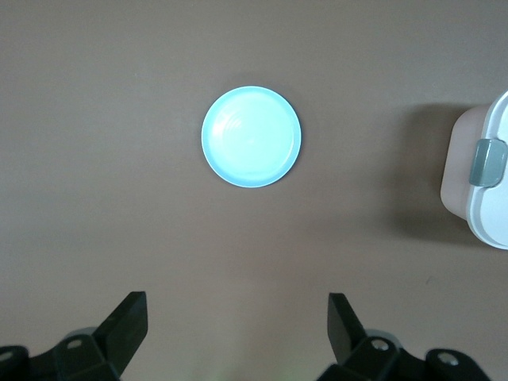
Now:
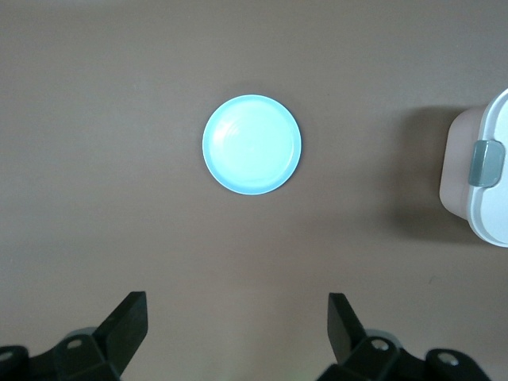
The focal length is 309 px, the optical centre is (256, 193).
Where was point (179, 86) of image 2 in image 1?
[180, 76]
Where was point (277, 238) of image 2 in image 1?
[274, 232]
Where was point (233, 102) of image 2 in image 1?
[234, 93]
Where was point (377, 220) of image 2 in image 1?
[376, 217]
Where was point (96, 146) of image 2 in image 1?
[96, 134]
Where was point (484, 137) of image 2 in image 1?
[487, 136]
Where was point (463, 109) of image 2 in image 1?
[468, 107]
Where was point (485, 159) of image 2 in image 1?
[487, 158]
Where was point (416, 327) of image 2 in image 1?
[411, 326]
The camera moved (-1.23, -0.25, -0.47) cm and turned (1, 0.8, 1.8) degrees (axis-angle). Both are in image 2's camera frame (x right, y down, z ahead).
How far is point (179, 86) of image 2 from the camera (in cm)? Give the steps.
Same point in image 1: (180, 76)
Lens distortion: small
With the camera's turn undone = (180, 76) rotated by (-1, -0.8, -1.8) degrees = (172, 84)
Shift in x = 172 - 179 = -7 px, too small to triangulate
Depth by eye ≈ 58.3 cm
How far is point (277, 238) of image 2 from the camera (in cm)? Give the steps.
Same point in image 1: (274, 232)
Lens distortion: small
With the camera's turn undone = (274, 232) rotated by (-1, -0.8, -1.8) degrees = (271, 237)
Shift in x = 271 - 277 = -6 px, too small to triangulate
Depth by eye ≈ 61.8 cm
